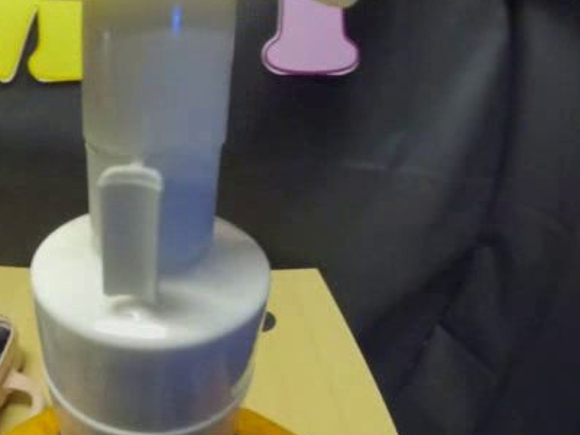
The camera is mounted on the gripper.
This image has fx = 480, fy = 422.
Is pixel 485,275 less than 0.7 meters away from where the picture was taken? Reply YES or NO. NO.
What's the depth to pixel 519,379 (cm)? 86.0 centimeters.
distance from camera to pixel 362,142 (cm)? 80.8 centimeters.
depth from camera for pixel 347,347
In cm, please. 70.1 centimeters.
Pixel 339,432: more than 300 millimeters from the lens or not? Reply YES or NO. YES.
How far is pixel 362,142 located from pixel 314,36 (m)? 0.214 meters.
